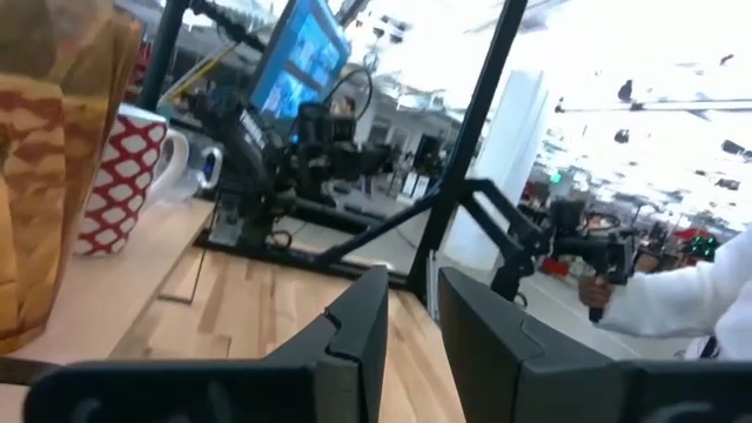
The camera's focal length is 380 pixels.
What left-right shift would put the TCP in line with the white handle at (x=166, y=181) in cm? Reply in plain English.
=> Maybe 20.4 centimetres left.
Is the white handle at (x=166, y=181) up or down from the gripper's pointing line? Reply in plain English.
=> It's down in the gripper's frame.
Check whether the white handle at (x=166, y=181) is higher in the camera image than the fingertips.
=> Yes.
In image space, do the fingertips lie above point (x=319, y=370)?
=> Yes.
